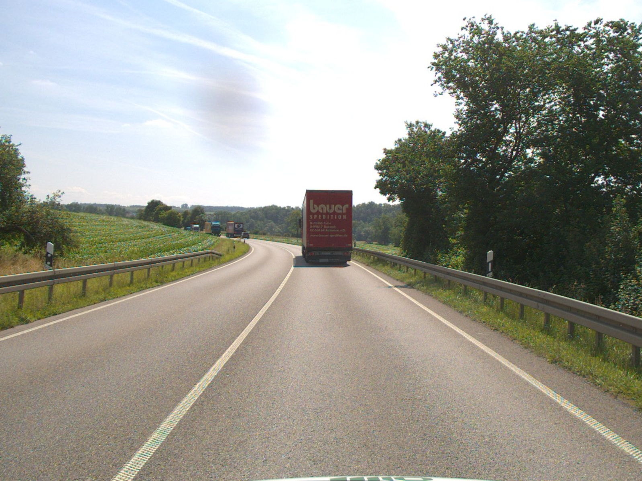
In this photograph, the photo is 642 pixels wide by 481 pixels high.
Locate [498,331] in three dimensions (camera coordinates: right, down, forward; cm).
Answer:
(295, 145, 1066)

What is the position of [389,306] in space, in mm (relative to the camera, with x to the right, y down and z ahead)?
(1563, 1424, 14695)

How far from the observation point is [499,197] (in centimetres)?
2346

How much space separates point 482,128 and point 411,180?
12.1m

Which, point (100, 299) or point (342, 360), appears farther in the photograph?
point (100, 299)

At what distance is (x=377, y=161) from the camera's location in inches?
1525

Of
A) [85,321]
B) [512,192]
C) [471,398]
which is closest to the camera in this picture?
[471,398]

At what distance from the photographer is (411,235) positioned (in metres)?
37.4

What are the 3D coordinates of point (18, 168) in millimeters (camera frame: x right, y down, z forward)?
(-15228, -3481, 33263)

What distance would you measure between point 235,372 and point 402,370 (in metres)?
1.93

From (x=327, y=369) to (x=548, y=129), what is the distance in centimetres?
1838

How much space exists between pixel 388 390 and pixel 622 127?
17631mm

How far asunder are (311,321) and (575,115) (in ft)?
43.3

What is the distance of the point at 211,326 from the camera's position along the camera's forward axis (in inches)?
444

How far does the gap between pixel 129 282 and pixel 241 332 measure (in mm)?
10564

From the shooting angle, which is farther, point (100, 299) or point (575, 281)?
point (575, 281)

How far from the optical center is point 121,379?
277 inches

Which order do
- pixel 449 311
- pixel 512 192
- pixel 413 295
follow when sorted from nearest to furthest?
pixel 449 311, pixel 413 295, pixel 512 192

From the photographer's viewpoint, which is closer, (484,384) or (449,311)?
(484,384)

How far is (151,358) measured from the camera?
823 centimetres

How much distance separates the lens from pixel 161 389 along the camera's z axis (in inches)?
258

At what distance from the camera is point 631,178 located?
2120 cm

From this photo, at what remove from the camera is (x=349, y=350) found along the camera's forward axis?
887 cm
